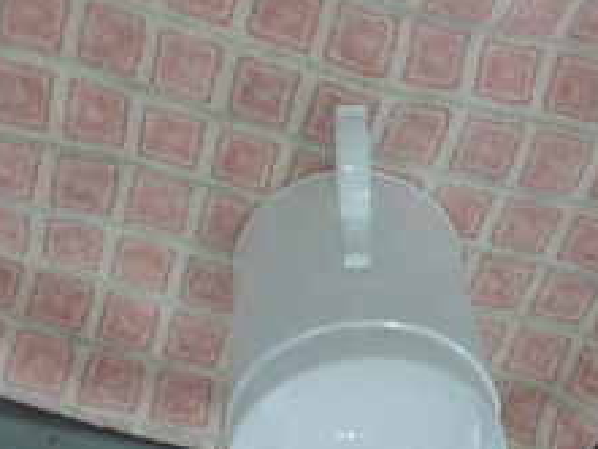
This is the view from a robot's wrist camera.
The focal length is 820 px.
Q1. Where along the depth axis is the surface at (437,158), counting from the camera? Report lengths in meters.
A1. around 0.240 m

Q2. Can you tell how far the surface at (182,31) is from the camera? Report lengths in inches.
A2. around 9.0 in

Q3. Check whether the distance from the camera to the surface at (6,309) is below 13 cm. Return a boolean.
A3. false

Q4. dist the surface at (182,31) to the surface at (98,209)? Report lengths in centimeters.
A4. around 6.2 cm

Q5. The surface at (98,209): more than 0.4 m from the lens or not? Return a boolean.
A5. false

